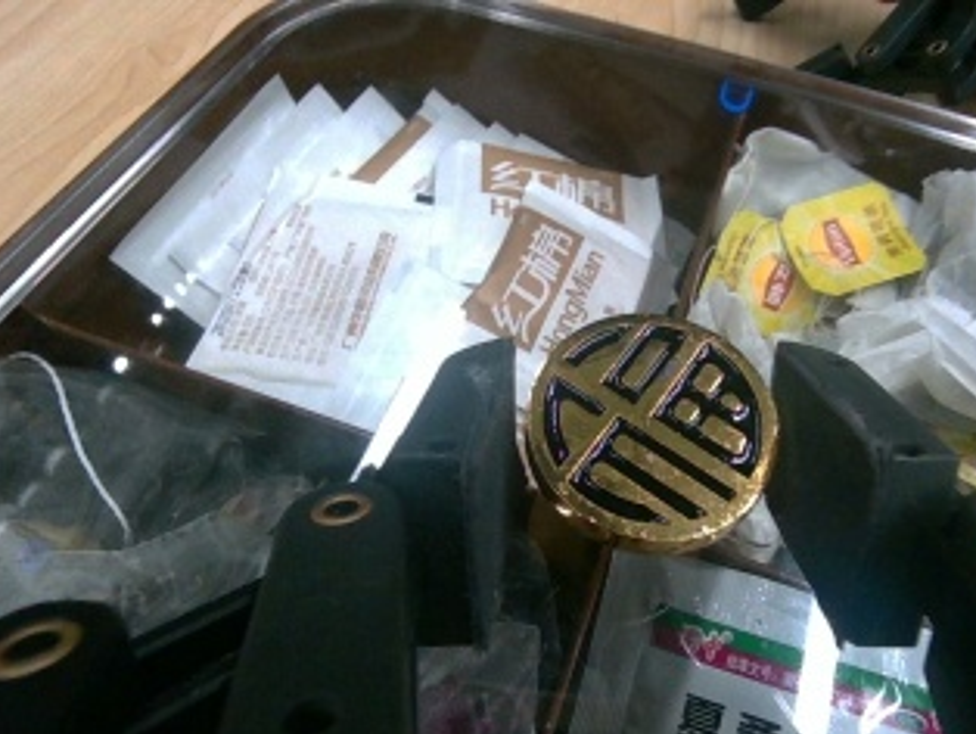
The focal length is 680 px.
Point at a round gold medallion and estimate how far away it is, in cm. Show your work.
Pixel: (651, 421)
Endpoints: (529, 413), (771, 453)
Size in the image = √((771 − 529)² + (453 − 413)²) = 245 px
Physical size ≈ 3.2 cm
Distance = focal length × physical size ÷ size in the image = 680 × 3.2 ÷ 245 = 8.9 cm
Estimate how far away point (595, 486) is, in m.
0.084
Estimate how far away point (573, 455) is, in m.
0.087
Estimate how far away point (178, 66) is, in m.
0.255
